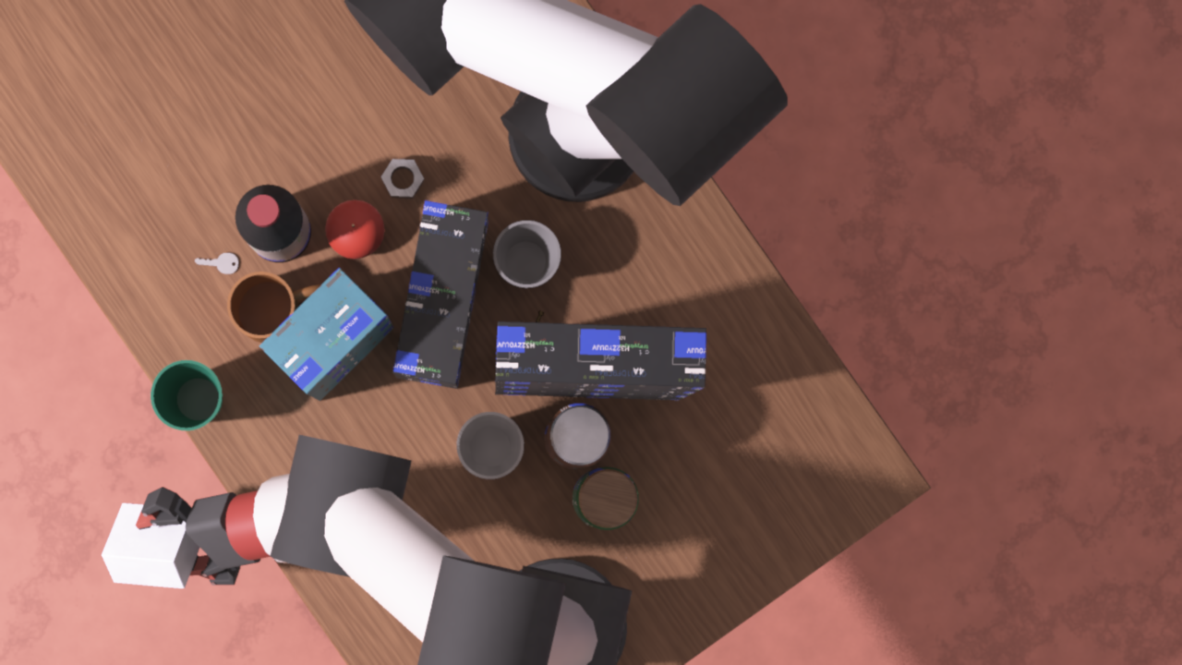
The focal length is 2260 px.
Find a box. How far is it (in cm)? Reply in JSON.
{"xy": [327, 335], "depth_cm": 218.9}
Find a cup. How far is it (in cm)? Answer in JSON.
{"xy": [186, 395], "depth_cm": 234.6}
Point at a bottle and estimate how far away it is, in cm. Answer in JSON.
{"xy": [273, 223], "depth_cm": 220.5}
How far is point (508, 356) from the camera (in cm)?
207.5
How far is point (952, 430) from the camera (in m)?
3.18
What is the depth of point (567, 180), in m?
2.23
